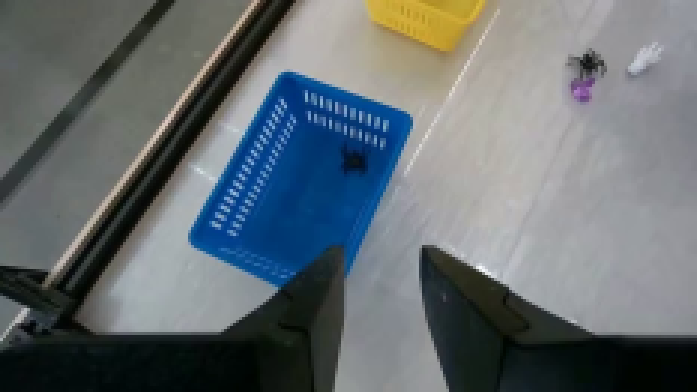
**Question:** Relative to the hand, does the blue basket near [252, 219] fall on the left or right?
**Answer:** Left.

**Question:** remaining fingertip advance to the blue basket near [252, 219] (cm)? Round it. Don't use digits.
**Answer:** Eighteen centimetres.

